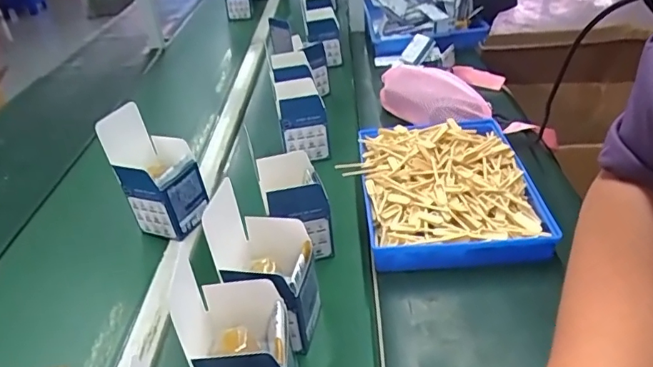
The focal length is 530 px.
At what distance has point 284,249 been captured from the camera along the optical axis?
60.8cm

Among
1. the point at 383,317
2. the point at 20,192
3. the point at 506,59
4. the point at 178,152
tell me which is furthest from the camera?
the point at 506,59

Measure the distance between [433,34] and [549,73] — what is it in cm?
33.1

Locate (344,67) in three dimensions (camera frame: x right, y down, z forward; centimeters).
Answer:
(4.4, -28.8, 130.8)

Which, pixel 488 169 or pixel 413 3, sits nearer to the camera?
pixel 488 169

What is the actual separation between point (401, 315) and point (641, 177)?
33.7 centimetres

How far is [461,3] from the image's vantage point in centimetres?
130.9

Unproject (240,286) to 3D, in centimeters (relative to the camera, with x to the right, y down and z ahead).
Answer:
(-8.3, 10.0, 50.8)

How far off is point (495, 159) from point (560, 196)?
16.8 cm

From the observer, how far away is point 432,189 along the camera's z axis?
0.739m

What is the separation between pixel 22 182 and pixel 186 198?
52.9 centimetres

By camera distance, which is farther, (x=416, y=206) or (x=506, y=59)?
(x=506, y=59)

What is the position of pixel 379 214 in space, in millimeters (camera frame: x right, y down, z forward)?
(72, 42, 716)

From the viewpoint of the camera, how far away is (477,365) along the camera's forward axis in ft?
1.790

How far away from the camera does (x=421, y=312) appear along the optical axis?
0.613 m

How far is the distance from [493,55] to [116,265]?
97.6 cm

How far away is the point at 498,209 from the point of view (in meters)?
0.691

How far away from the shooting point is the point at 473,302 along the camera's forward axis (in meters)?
0.615

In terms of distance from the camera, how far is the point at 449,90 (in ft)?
3.077

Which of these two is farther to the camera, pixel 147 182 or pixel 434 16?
pixel 434 16

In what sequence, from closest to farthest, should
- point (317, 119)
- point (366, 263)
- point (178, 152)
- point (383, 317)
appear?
point (383, 317)
point (366, 263)
point (178, 152)
point (317, 119)

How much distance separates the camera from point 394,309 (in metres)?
0.625

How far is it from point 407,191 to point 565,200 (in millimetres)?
295
